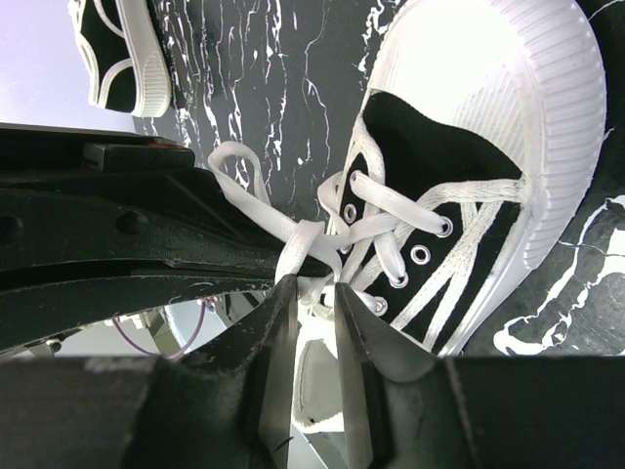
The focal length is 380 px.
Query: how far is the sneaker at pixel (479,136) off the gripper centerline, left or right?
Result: Right: 60mm.
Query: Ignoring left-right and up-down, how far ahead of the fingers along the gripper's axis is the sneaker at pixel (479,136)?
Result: 33mm.
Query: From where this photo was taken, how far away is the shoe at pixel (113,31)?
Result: 406mm.
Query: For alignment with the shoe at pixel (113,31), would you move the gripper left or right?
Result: Left.
